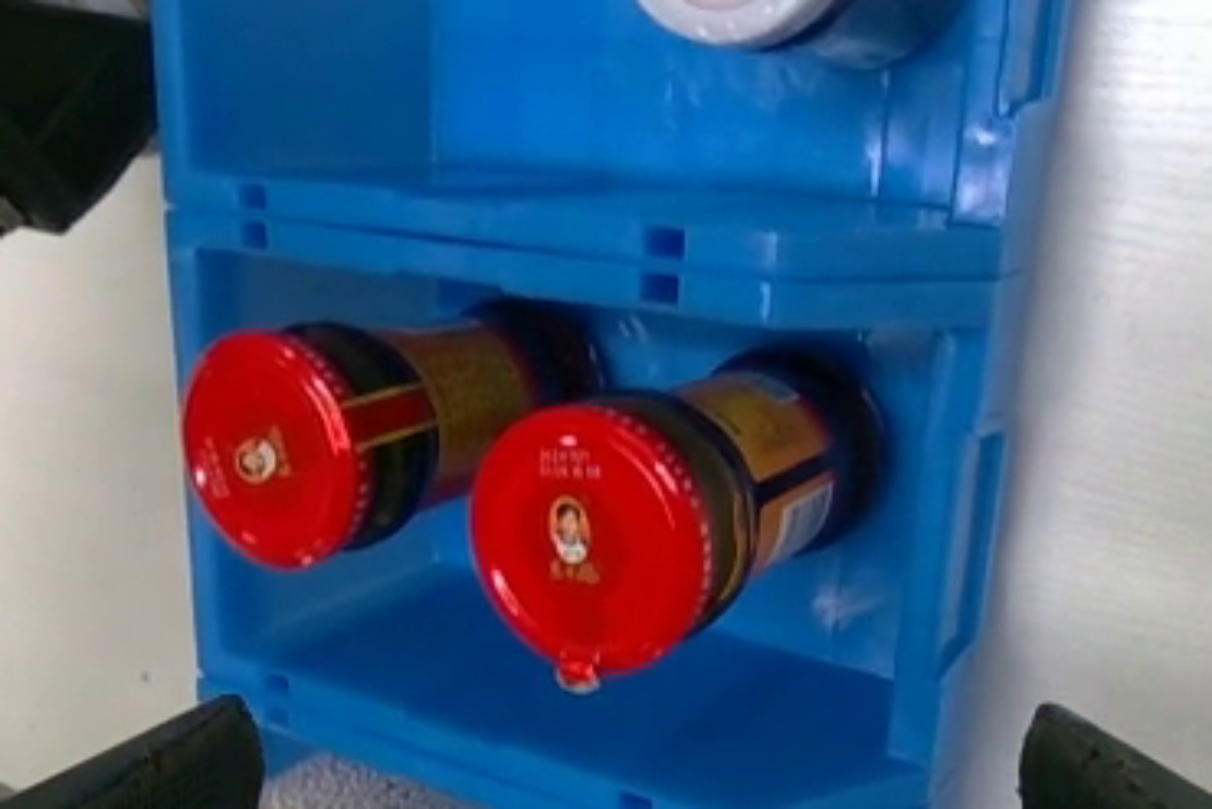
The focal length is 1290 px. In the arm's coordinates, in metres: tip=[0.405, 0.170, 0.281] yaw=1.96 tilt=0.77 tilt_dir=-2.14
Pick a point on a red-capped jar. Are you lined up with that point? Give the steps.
Red-capped jar: at (630, 512)
Where the gripper would land, going straight down: (1119, 425)
Error right in the picture ≈ -0.080 m
Error up in the picture ≈ -0.008 m
Picture right, in the arm's axes = (cos(yaw), sin(yaw)) = (cos(1.96), sin(1.96)) = (-0.379, 0.925)
Picture up, in the arm's axes = (-sin(yaw), cos(yaw)) = (-0.925, -0.379)
Move = error right × picture right + error up × picture up = -0.080 × (-0.379, 0.925) + (-0.008) × (-0.925, -0.379) = (0.038, -0.071) m
Target = tip + move = (0.405, 0.170) + (0.038, -0.071) = (0.443, 0.099) m
Distance to move = √(0.038² + (-0.071)²) = 0.081 m
Lined up (within 0.02 m)? 0.081 ≥ 0.02, so no
